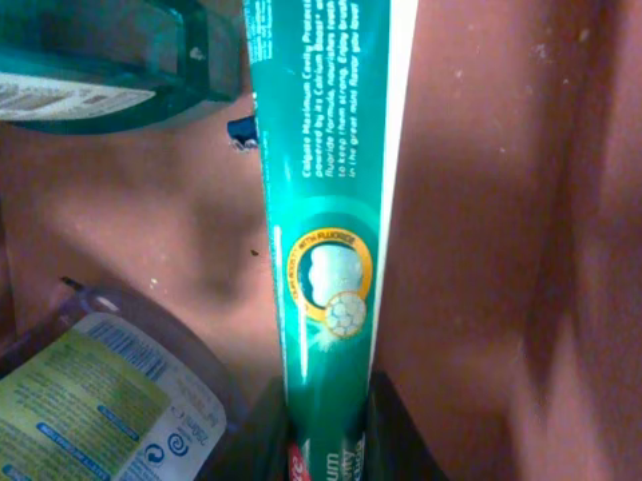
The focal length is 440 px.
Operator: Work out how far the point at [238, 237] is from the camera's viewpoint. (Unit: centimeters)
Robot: 15 centimeters
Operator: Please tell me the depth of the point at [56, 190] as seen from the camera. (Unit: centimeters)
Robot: 15 centimeters
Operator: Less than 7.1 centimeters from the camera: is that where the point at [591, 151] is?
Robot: no
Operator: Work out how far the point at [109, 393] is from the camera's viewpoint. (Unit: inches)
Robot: 5 inches
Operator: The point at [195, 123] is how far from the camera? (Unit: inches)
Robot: 5 inches
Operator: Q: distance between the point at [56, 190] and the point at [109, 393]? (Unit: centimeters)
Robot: 8 centimeters
